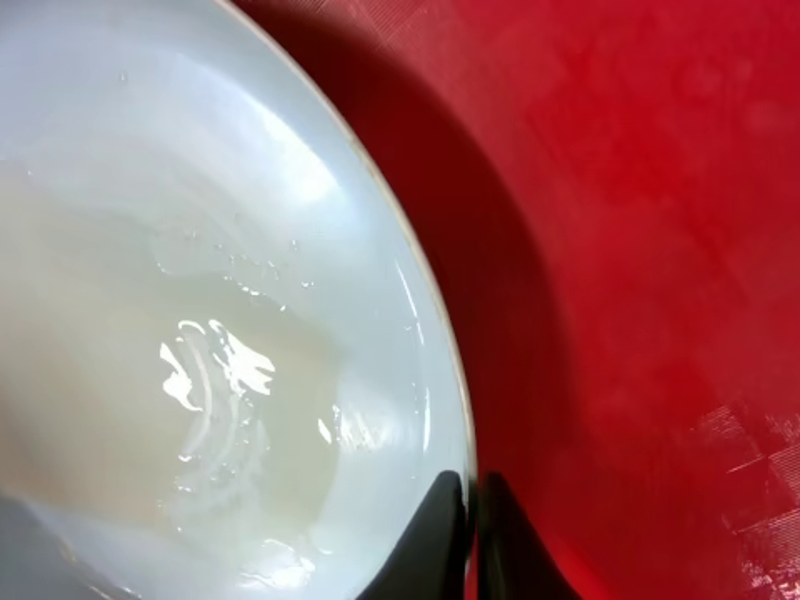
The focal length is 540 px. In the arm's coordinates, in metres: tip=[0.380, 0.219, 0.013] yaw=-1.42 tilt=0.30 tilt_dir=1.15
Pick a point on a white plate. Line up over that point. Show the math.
White plate: at (139, 124)
Going straight down, the gripper lands at: (492, 443)
Error right in the image ~ -0.073 m
Error up in the image ~ 0.064 m
Image right, in the arm's axes = (cos(yaw), sin(yaw)) = (cos(-1.42), sin(-1.42)) = (0.150, -0.989)
Image up, in the arm's axes = (-sin(yaw), cos(yaw)) = (0.989, 0.150)
Move = error right * image right + error up * image up = -0.073 * (0.150, -0.989) + 0.064 * (0.989, 0.150) = (0.052, 0.082) m
Goal = tip + move = (0.380, 0.219) + (0.052, 0.082) = (0.432, 0.301) m
Length of the move = sqrt(0.052**2 + 0.082**2) = 0.097 m
Lined up to begin with (within 0.02 m)? 0.097 >= 0.02, so no
